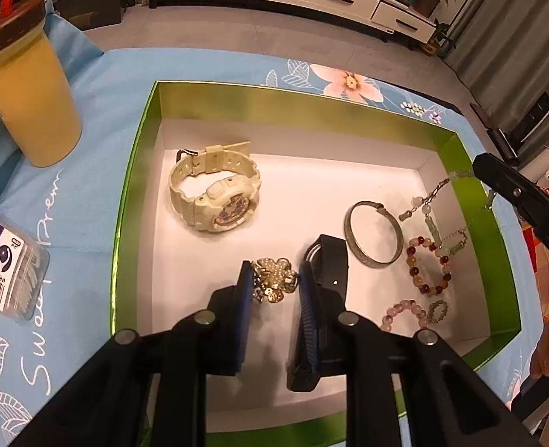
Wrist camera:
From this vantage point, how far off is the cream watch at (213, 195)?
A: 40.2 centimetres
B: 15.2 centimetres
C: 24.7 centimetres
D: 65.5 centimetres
B: 15.2 centimetres
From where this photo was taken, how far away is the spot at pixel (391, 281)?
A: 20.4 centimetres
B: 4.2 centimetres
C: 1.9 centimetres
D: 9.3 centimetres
A: 20.4 centimetres
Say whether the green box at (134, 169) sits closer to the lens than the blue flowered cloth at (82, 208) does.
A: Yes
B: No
A: Yes
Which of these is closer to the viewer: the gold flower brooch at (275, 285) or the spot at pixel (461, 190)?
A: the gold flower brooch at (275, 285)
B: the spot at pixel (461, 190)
A: the gold flower brooch at (275, 285)
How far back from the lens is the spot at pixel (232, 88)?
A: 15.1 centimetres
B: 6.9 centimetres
A: 15.1 centimetres
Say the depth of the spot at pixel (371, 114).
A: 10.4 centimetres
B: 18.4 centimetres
B: 18.4 centimetres
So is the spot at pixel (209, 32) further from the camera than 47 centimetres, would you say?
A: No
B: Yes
B: Yes
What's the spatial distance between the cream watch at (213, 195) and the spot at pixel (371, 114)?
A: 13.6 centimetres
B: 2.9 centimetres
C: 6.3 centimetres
A: 13.6 centimetres
